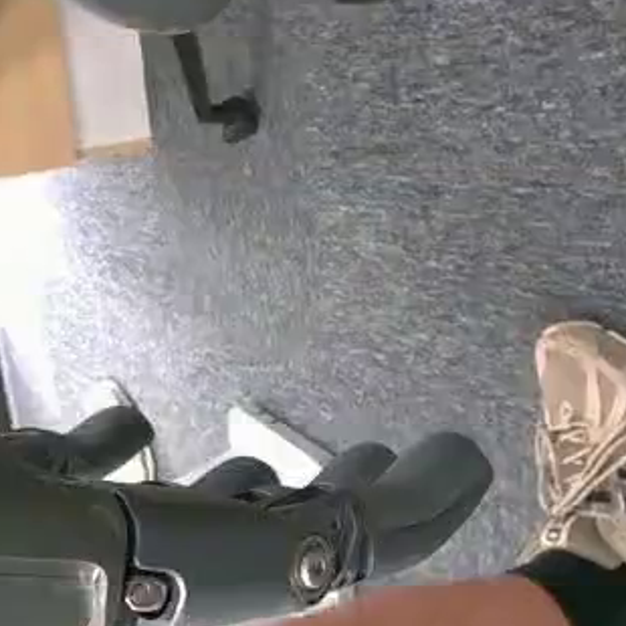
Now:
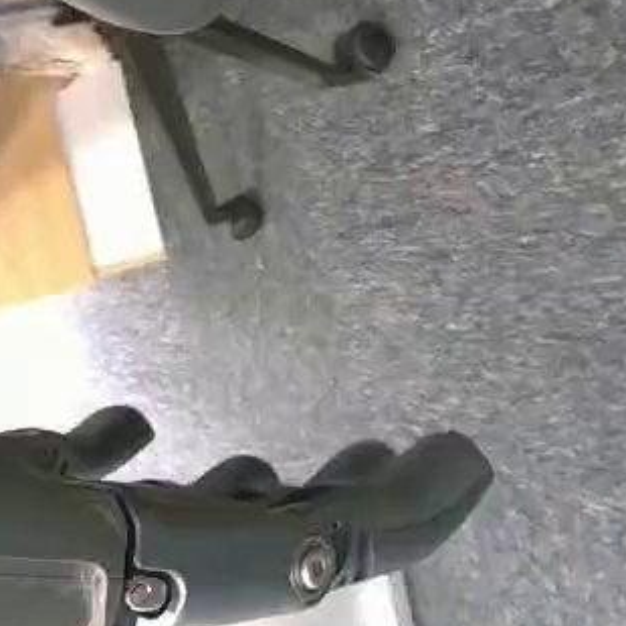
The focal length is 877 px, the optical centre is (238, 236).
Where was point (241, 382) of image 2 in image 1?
[214, 283]
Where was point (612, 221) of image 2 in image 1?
[613, 186]
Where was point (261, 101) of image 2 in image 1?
[270, 3]
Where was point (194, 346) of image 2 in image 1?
[172, 240]
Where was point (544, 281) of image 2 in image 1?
[533, 235]
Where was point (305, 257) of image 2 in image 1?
[294, 170]
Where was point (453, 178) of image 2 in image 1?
[457, 115]
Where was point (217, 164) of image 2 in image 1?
[216, 61]
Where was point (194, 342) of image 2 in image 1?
[172, 236]
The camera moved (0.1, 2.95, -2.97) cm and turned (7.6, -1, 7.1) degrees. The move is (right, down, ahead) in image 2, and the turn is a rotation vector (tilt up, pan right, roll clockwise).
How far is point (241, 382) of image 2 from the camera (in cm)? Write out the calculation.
Same point in image 1: (214, 283)
Lens distortion: small
Corrected for the turn = (214, 283) rotated by (-7.6, 1, -7.1) degrees = (242, 403)
Disparity in y = 403 - 382 = 21 px
Pixels from centre = 403 - 236 = 167 px
Depth = (focal length * move down - pixels from centre * move ahead) / disparity = (877 * 2.95 - 167 * (-2.97)) / 21 = (2587.15 - (-495.99)) / 21 = 3083.14 / 21 = 146.8 cm
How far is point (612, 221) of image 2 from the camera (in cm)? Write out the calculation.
Same point in image 1: (613, 186)
Lens distortion: small
Corrected for the turn = (613, 186) rotated by (-7.6, 1, -7.1) degrees = (628, 255)
Disparity in y = 255 - 221 = 34 px
Pixels from centre = 255 - 236 = 19 px
Depth = (focal length * move down - pixels from centre * move ahead) / disparity = (877 * 2.95 - 19 * (-2.97)) / 34 = (2587.15 - (-56.43)) / 34 = 2643.58 / 34 = 77.8 cm
